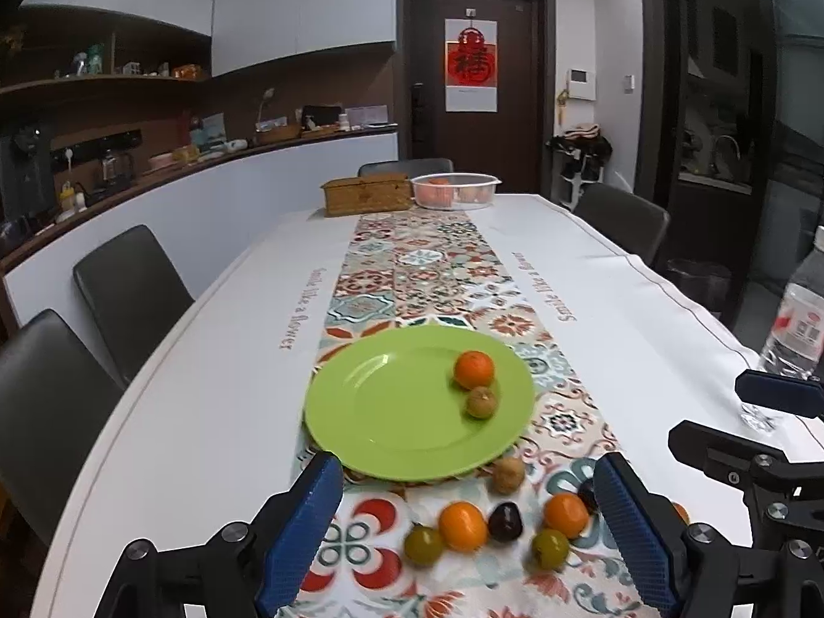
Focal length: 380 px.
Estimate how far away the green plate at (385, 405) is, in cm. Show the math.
Actual size: about 21.3 cm
Edge pixels: (304, 403), (533, 403)
Size in pixels = 533 - 304 = 229 px
Distance from the camera = focal length * actual size / size in pixels = 380 * 21.3 / 229 = 35.3 cm
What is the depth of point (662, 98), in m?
1.434
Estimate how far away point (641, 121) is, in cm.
156.2
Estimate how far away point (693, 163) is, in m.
2.152
